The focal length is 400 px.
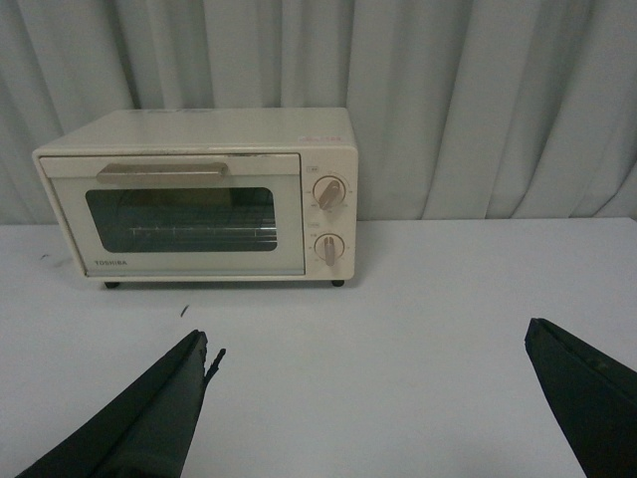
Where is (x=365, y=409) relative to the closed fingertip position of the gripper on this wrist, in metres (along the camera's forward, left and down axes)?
(0.275, -0.036, 0.135)

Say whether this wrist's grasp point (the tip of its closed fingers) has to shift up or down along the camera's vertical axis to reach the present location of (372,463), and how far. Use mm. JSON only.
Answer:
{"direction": "down", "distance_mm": 162}

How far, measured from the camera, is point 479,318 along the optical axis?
0.491 metres

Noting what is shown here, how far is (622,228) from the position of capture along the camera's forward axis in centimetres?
70.6

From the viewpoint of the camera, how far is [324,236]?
46.4 cm

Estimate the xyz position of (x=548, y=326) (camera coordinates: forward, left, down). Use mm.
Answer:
(94, -55, 20)

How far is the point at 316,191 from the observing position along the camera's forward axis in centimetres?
43.5

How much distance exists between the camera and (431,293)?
540 mm

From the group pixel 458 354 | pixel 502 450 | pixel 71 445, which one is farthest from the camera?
pixel 458 354

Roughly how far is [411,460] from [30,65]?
2.162 ft

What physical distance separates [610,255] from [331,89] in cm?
51.7

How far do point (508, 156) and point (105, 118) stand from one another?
1.961 ft

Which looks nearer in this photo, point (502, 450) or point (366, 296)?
point (502, 450)

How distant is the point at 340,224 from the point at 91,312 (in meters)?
0.334

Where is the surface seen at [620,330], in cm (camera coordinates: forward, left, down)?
(46.9, -36.0, 10.3)

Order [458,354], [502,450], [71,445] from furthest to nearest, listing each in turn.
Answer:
1. [458,354]
2. [502,450]
3. [71,445]

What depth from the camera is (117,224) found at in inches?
18.22

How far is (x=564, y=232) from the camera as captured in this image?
69.6 cm

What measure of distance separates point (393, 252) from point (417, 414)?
0.304 meters

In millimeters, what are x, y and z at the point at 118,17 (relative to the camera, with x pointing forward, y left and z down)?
(507, 259, -292)

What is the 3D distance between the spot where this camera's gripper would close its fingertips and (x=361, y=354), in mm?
356

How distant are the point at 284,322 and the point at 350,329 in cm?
8.2

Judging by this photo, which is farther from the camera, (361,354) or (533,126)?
(533,126)

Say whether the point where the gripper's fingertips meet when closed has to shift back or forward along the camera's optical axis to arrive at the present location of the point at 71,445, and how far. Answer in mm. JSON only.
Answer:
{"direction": "back", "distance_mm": 35}

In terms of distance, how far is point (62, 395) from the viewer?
38.8cm

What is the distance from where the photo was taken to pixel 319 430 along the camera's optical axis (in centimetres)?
35.7
